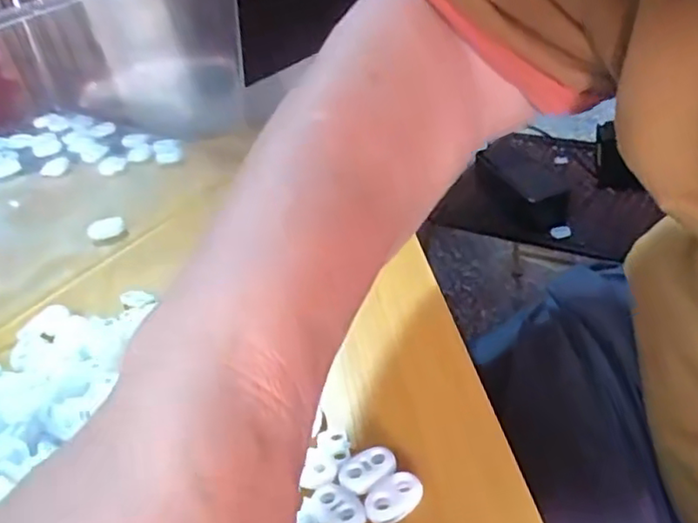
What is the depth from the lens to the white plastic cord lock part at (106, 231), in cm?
40.2
